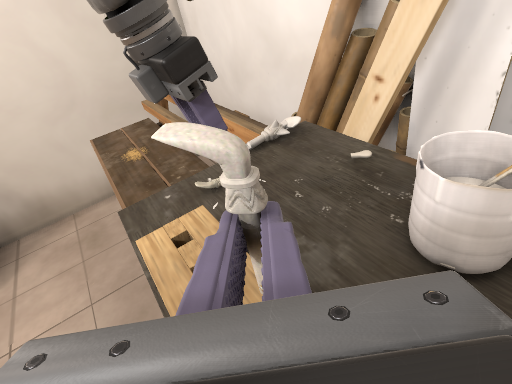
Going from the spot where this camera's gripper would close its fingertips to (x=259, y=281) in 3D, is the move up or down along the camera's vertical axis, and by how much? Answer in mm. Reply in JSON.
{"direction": "down", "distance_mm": 41}

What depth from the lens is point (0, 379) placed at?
0.065 meters

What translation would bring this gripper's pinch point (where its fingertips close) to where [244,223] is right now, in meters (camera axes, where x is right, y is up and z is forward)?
(-0.005, 0.001, -0.019)

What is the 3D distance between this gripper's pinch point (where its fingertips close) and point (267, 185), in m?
0.247

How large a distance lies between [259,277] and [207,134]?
0.105 meters

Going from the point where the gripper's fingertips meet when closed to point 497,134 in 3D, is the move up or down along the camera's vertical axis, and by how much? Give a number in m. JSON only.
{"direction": "up", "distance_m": 0.069}

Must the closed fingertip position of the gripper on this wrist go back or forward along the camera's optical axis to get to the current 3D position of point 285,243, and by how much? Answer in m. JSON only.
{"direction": "back", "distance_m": 0.062}

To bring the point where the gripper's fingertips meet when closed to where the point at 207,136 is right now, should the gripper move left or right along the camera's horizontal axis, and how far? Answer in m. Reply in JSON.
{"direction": "left", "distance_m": 0.021}

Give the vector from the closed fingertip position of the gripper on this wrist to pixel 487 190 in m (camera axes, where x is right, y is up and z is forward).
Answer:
(0.162, 0.020, 0.019)

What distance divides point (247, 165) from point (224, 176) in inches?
0.59

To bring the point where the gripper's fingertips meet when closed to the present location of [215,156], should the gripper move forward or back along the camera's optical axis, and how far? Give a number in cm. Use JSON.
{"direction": "back", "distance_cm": 4.7}

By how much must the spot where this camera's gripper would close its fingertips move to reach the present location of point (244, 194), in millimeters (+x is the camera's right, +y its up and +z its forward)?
(-5, 18, -35)

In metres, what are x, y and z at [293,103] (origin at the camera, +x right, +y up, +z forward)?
(0.151, 0.357, 1.181)

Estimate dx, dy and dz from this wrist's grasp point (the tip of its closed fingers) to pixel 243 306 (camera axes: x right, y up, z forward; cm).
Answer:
(-0.2, -0.9, -11.2)

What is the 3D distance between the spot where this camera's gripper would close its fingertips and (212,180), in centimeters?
27.3

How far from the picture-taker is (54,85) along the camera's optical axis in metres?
1.482

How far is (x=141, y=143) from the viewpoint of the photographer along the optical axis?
1171 mm

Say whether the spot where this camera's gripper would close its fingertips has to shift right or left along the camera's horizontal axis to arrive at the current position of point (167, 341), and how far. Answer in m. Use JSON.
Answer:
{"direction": "left", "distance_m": 0.019}

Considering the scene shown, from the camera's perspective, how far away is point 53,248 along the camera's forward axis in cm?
155.4

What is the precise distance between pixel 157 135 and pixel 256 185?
5.4cm
